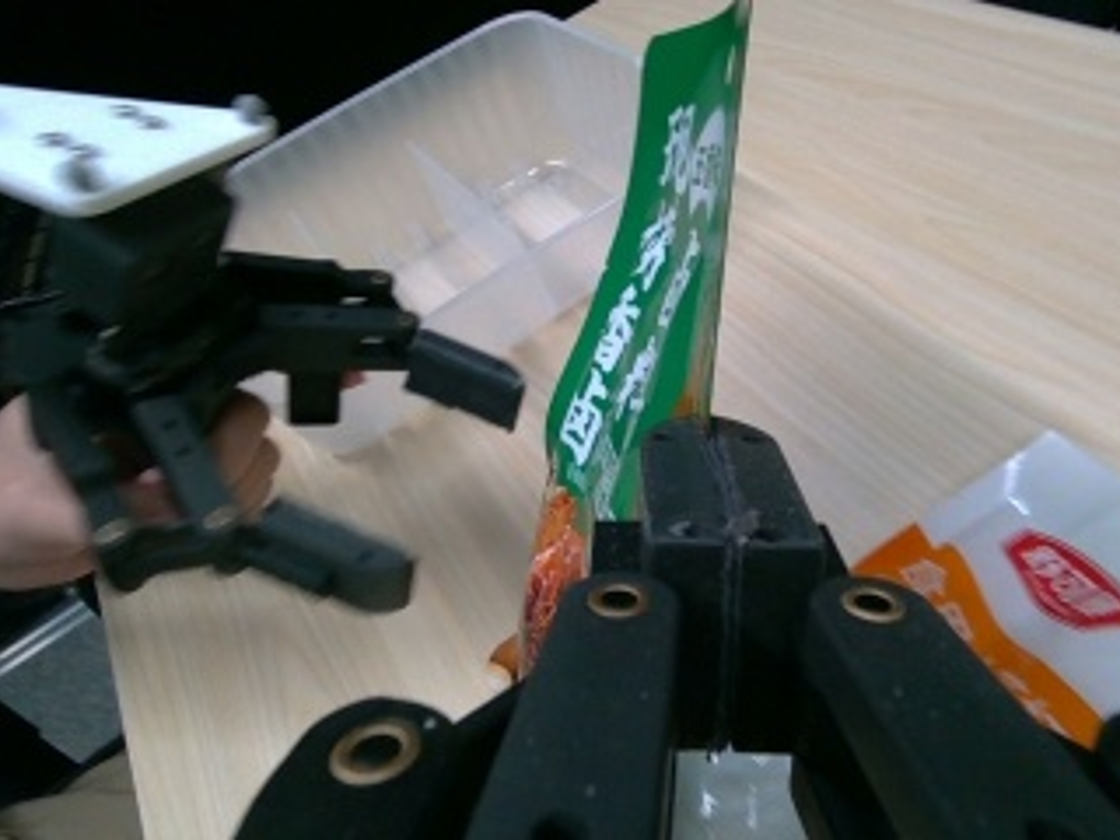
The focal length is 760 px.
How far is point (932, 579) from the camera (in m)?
0.230
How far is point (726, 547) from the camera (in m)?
0.075
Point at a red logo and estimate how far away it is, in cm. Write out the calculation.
Location: (1072, 586)
Edges: (1019, 536), (1108, 625)
Apparent size = √((1108 - 1019)² + (625 - 536)²) = 126 px
Actual size ≈ 3.7 cm
Depth = focal length × actual size / apparent size = 760 × 3.7 / 126 = 22.3 cm
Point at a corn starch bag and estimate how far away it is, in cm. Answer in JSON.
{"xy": [1118, 614], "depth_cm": 20.9}
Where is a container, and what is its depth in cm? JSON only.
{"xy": [449, 183], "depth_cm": 39.9}
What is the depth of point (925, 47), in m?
0.464
